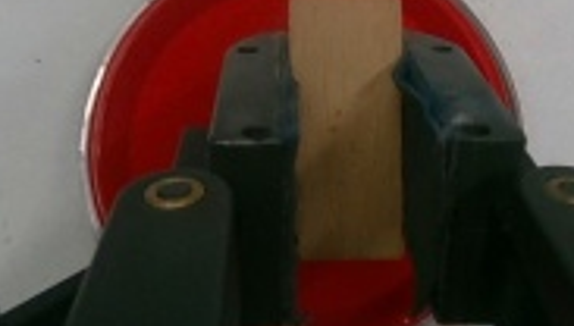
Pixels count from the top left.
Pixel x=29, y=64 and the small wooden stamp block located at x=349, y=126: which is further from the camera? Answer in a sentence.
Pixel x=29, y=64 is further away.

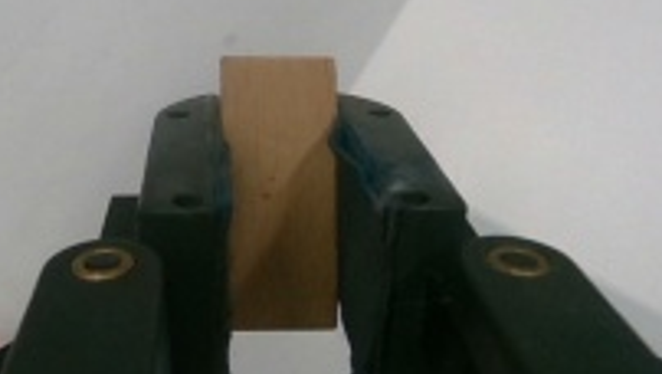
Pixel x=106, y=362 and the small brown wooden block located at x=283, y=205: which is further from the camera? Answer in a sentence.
The small brown wooden block located at x=283, y=205 is further away.

